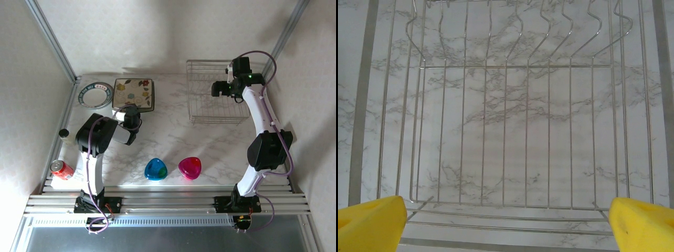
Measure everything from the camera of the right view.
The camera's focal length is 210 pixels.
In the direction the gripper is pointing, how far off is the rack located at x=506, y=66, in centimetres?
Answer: 26.2 cm
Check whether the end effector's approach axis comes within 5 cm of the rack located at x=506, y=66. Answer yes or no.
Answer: Yes
